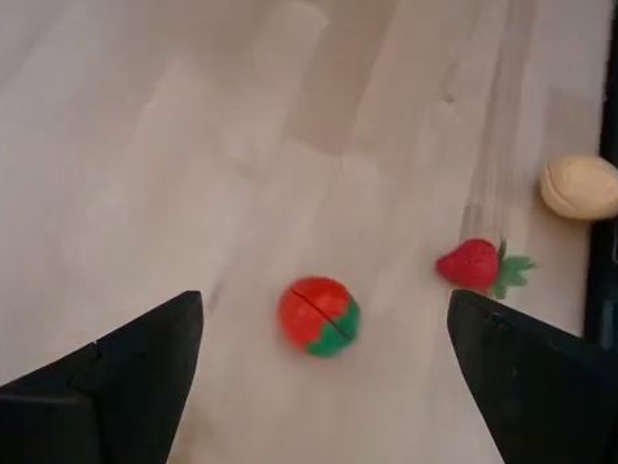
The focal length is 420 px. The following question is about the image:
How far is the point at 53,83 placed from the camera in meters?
0.276

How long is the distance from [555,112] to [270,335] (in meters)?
0.287

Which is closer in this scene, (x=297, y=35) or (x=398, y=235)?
(x=398, y=235)

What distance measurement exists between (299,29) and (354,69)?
5.4cm

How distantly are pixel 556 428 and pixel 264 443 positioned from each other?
185mm

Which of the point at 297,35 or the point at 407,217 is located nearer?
the point at 407,217

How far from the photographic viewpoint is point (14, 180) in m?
0.249

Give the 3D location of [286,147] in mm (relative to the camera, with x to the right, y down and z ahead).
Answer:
(-16, -59, 292)

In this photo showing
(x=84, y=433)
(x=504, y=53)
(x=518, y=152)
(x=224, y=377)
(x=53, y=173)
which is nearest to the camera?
(x=84, y=433)

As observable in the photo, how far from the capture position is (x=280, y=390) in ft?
0.778

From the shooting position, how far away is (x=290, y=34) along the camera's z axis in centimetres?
32.7

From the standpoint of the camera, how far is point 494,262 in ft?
0.845

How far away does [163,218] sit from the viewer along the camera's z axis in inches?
10.17

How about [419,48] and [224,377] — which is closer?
[224,377]

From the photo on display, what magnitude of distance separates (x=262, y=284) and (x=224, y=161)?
8.8cm

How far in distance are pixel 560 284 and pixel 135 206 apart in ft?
0.936

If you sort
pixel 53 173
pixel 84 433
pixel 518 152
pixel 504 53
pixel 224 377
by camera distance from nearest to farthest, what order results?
pixel 84 433 < pixel 224 377 < pixel 53 173 < pixel 518 152 < pixel 504 53

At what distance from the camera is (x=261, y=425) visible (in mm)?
229

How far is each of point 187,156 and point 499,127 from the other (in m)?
0.235

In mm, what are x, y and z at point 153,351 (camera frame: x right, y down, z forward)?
(-34, 26, 88)

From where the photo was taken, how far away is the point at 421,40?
34.9 cm

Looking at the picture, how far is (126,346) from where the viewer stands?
0.249ft

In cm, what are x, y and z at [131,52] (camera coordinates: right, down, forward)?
(-12.9, -13.1, 29.6)
